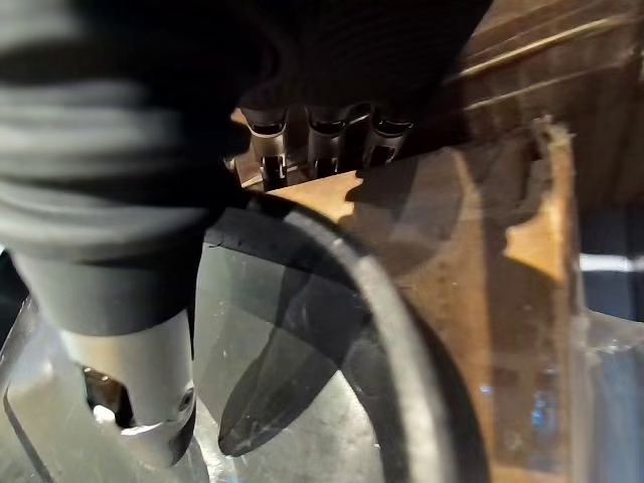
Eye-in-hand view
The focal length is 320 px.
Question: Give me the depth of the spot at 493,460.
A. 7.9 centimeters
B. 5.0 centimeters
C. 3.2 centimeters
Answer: A. 7.9 centimeters

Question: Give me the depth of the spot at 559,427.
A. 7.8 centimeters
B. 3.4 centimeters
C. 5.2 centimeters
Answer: A. 7.8 centimeters

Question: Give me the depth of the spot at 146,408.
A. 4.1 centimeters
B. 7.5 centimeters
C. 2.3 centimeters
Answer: B. 7.5 centimeters

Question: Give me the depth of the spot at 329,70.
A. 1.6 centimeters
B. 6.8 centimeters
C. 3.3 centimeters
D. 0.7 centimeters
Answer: B. 6.8 centimeters

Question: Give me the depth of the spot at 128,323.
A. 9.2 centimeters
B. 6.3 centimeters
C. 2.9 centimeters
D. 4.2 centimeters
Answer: B. 6.3 centimeters

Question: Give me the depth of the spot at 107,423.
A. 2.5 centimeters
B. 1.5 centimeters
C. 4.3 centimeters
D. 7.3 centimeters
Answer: D. 7.3 centimeters

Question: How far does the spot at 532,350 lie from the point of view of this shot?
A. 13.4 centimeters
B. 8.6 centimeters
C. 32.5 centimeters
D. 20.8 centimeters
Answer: B. 8.6 centimeters

